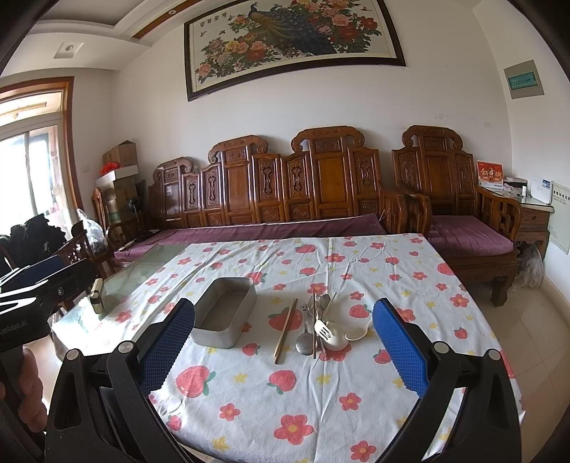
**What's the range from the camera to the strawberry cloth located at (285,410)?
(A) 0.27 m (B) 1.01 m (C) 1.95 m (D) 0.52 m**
A

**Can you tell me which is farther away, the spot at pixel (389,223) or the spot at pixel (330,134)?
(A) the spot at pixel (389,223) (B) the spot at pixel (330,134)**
B

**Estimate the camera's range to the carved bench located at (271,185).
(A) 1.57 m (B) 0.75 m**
A

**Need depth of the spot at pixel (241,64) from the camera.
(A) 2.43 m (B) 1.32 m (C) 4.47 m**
B

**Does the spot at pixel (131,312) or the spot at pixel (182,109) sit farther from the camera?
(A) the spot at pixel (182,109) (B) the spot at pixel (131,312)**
A

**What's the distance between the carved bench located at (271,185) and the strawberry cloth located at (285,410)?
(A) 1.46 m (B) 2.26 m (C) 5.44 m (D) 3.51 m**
A

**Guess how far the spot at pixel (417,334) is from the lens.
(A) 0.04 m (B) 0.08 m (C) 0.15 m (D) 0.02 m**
B

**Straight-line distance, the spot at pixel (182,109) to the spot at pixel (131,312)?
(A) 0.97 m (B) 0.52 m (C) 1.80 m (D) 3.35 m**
C

